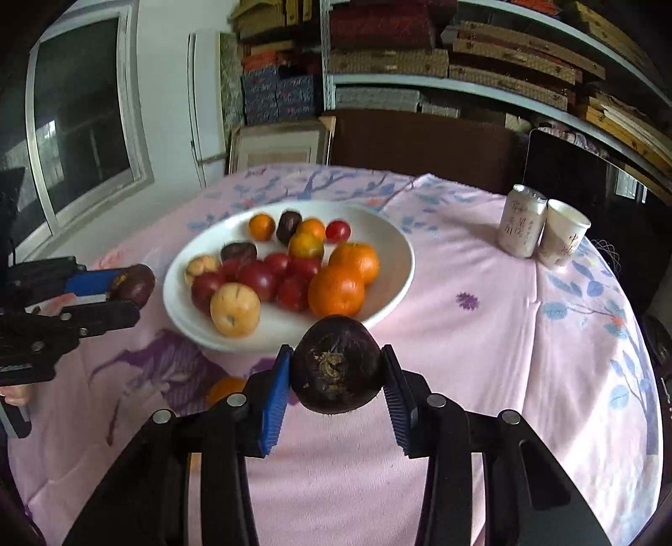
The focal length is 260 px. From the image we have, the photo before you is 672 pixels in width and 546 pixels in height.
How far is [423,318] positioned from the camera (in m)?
0.224

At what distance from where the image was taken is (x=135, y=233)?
0.375 meters

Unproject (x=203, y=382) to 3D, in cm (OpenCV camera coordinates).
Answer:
(-10.7, 7.7, 17.7)

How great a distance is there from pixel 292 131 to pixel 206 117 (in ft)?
1.794

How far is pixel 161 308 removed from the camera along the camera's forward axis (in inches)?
9.45

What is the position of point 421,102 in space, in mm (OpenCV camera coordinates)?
(372, -818, 893)

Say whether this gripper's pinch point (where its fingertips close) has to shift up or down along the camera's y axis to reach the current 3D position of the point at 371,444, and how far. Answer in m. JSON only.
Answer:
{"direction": "down", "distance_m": 0.064}

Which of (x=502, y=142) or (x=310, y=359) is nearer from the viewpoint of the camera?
(x=310, y=359)

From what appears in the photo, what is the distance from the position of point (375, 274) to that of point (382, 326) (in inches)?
1.83

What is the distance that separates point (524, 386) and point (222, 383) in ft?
0.746

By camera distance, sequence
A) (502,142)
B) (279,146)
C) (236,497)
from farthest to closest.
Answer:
(279,146)
(502,142)
(236,497)

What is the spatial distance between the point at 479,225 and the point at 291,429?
37.9 cm

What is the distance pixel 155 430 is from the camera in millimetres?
57

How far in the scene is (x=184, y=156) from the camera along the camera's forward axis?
1.097 metres

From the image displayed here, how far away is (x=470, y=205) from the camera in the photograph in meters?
0.412

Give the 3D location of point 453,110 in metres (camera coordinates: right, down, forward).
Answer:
(0.496, -0.752, 0.835)

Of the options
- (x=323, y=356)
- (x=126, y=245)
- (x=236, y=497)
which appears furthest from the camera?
(x=126, y=245)

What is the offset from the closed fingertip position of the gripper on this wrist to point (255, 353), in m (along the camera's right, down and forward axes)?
(-0.053, 0.006, 0.026)

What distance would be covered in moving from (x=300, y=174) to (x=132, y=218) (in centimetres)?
102.4

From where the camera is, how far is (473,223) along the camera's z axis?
1.191 feet

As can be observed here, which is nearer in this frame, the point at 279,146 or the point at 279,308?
the point at 279,308

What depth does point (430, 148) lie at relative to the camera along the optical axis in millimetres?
924

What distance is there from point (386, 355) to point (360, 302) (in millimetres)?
87

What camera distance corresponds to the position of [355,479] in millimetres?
125

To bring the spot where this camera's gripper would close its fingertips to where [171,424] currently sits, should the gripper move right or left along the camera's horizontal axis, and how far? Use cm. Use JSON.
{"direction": "left", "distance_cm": 5.5}

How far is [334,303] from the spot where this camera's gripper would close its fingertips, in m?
0.065

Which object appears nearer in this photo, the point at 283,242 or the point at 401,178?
the point at 283,242
